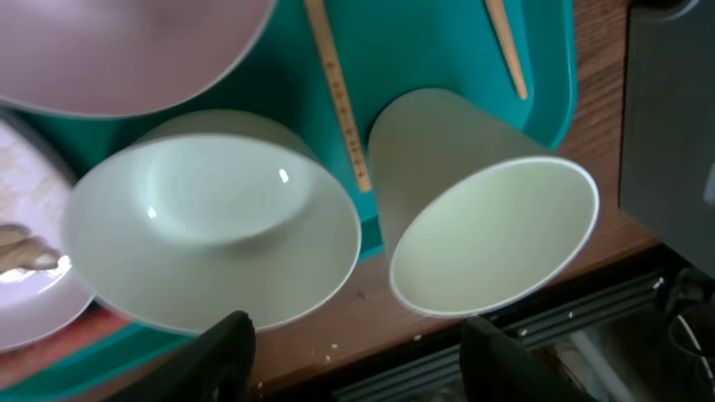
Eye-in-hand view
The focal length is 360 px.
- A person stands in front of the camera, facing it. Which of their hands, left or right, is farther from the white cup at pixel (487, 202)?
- Right
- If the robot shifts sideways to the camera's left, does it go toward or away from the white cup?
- Away from
